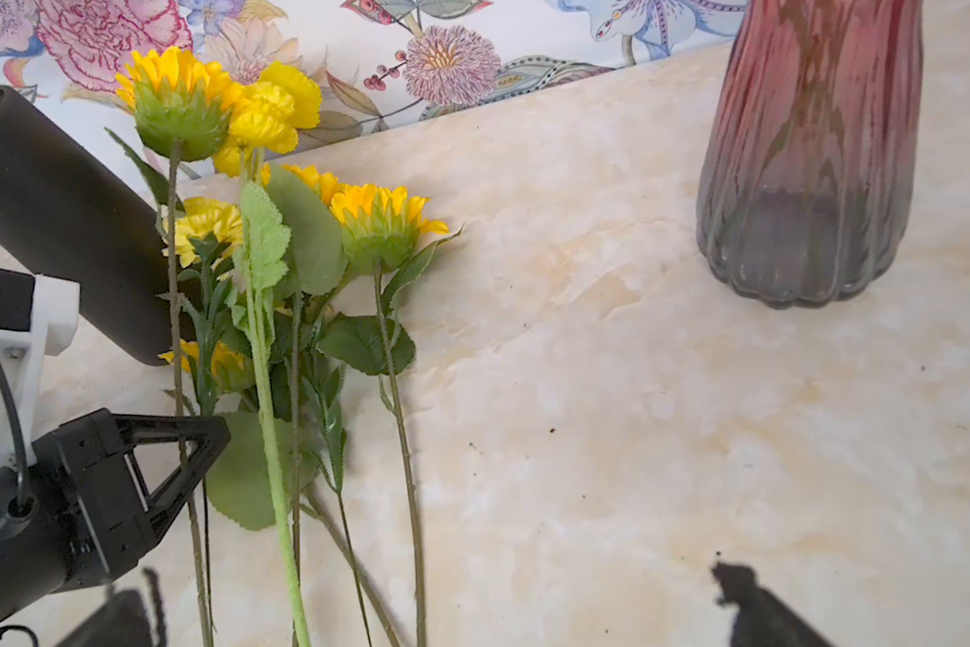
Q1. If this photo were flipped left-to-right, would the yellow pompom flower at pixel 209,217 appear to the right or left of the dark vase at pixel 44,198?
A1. Left

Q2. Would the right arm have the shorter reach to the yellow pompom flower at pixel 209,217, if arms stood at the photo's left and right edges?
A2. No

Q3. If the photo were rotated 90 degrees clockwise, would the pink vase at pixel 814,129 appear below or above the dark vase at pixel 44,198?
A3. Below

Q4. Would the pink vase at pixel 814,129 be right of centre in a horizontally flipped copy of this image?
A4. No

